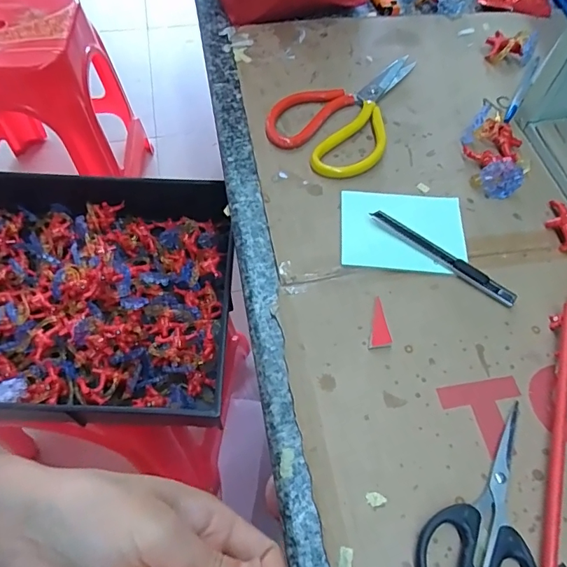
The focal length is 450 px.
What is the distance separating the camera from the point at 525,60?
0.501 metres

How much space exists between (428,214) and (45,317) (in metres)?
0.456

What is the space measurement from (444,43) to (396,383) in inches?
16.54

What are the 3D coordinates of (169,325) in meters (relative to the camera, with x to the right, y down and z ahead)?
(-0.139, 0.051, 0.551)

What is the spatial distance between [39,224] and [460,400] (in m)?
0.598

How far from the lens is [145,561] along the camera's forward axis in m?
0.190

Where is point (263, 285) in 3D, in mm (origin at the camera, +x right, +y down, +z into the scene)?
(-16, 2, 352)

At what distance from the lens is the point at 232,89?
0.470 metres

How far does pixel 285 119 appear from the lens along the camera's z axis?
443 millimetres

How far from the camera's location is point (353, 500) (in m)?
0.271

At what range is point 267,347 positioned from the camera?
12.82 inches

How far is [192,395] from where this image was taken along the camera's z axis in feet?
1.740

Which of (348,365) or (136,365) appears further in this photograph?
(136,365)

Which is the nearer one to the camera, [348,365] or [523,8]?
[348,365]

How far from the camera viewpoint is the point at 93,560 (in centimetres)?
18.8

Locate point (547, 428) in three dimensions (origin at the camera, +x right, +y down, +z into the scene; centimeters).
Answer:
(17.4, 9.6, 29.9)

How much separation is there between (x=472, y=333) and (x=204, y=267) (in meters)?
0.348

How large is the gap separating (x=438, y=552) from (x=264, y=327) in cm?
17.6

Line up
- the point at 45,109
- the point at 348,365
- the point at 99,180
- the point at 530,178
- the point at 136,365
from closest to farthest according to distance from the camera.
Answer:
1. the point at 348,365
2. the point at 530,178
3. the point at 136,365
4. the point at 99,180
5. the point at 45,109

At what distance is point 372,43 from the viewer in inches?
19.98

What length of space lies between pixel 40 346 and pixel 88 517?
0.391m

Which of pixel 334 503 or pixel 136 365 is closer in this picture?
pixel 334 503

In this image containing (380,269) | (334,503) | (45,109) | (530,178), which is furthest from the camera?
(45,109)
